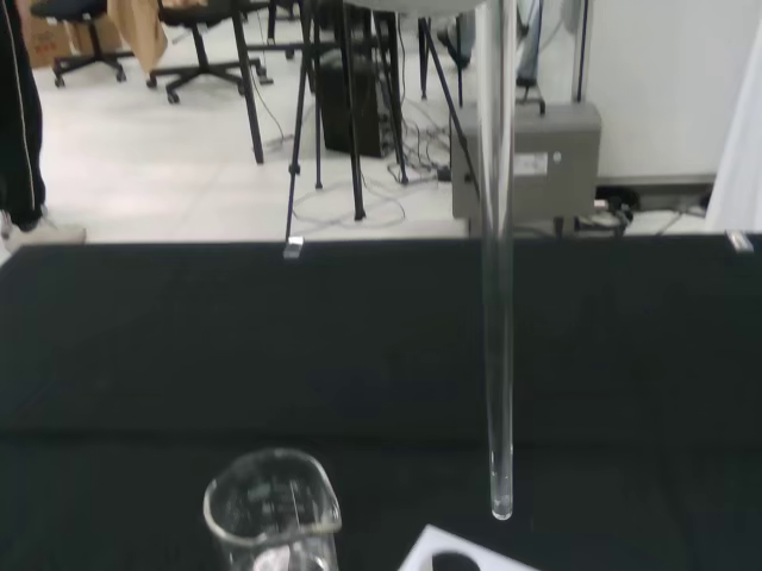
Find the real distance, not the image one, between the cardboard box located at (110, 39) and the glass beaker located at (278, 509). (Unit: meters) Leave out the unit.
4.708
